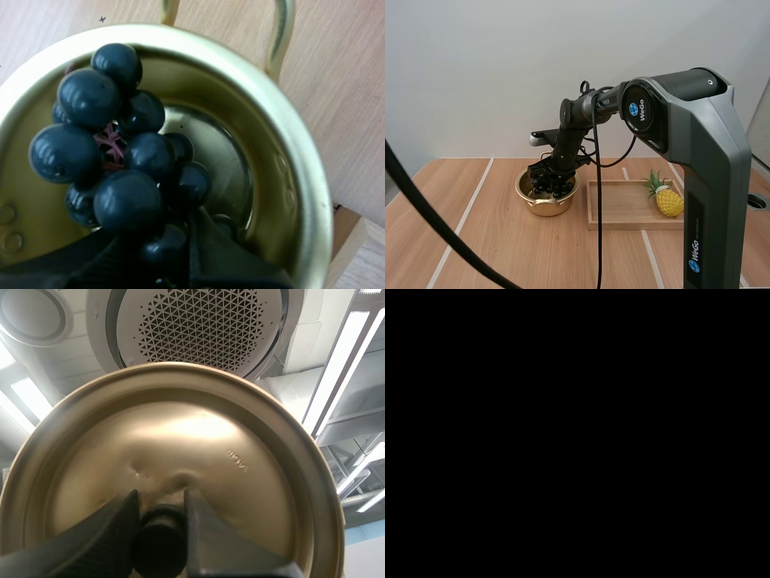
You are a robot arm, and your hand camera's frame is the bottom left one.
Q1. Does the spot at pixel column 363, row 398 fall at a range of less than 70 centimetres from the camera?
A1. no

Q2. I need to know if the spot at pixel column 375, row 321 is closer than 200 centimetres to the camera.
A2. yes

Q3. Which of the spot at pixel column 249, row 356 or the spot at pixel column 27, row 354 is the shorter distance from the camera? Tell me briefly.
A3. Looks like the spot at pixel column 249, row 356.

